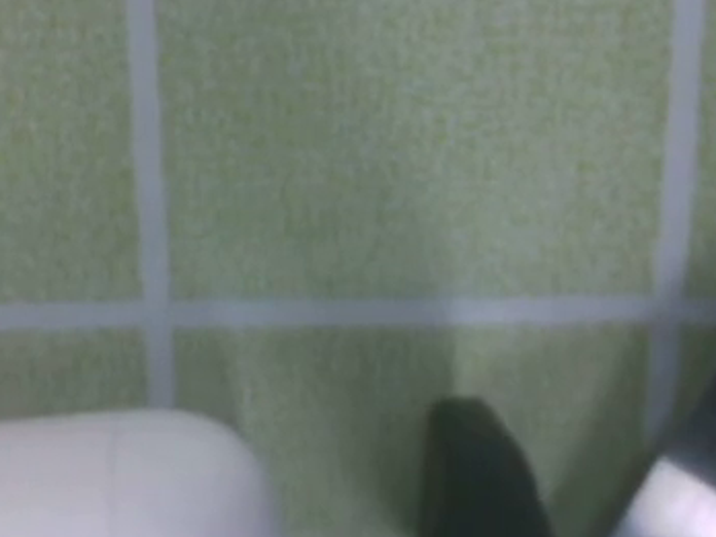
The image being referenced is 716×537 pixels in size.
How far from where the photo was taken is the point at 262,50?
11.3 centimetres

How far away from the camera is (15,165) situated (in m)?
0.115

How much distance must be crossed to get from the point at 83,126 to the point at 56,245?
12mm

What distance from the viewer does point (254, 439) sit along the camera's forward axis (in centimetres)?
12.7

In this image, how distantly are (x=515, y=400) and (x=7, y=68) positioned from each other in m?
0.059

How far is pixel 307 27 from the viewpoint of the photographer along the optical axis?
113 mm

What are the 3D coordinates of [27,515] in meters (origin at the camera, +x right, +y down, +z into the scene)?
(-0.029, 0.022, 0.109)

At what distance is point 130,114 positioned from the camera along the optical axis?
114 millimetres

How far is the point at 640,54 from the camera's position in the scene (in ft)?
0.378

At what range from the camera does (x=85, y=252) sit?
118 millimetres

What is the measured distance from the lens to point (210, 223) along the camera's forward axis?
118mm

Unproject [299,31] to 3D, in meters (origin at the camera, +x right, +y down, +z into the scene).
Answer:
(-0.005, -0.022, 0.113)

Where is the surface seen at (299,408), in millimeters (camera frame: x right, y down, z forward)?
(-6, 14, 125)

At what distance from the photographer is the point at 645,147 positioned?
117mm

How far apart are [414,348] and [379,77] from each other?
0.027m

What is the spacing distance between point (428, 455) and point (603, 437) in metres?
0.020

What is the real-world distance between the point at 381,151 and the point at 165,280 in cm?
2.5

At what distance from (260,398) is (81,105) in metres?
0.034
